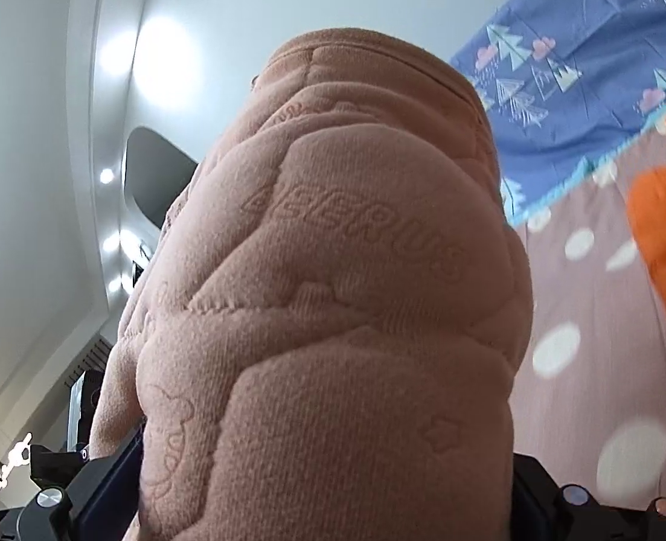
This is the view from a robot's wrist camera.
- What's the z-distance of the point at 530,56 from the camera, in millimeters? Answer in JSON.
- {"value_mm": 758}
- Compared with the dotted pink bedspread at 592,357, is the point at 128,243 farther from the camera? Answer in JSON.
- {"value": true}
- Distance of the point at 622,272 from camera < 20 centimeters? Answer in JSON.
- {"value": false}
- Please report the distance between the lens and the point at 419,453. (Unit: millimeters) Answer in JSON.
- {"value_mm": 64}
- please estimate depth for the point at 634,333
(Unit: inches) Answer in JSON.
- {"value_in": 10.0}
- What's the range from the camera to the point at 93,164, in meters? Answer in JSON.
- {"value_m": 2.083}
